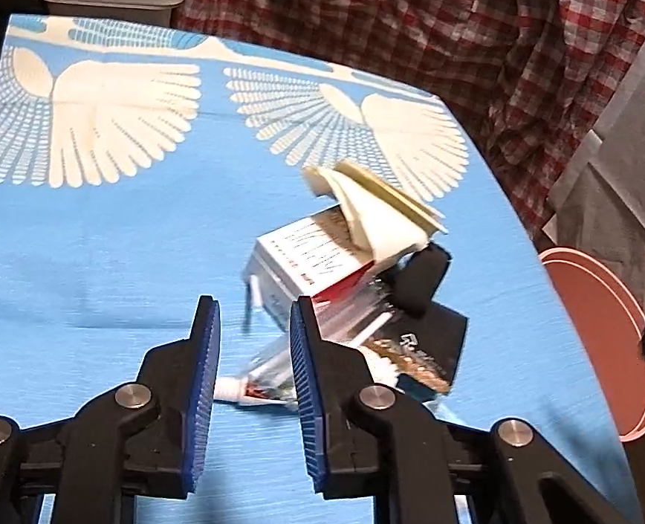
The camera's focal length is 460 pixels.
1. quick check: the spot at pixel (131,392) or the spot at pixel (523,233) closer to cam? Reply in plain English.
Looking at the spot at pixel (131,392) and the spot at pixel (523,233), what sits nearer the lens is the spot at pixel (131,392).
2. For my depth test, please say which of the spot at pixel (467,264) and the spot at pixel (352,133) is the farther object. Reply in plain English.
As for the spot at pixel (467,264) and the spot at pixel (352,133), the farther away is the spot at pixel (352,133).
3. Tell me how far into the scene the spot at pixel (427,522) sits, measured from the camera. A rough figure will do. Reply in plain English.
The z-distance from the camera to the spot at pixel (427,522) is 0.06 metres.
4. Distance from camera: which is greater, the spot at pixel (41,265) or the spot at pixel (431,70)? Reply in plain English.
Of the spot at pixel (41,265) and the spot at pixel (431,70), the one sitting further away is the spot at pixel (431,70).
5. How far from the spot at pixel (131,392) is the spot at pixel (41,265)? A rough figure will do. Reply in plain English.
The distance separating the spot at pixel (41,265) and the spot at pixel (131,392) is roughly 0.20 metres.
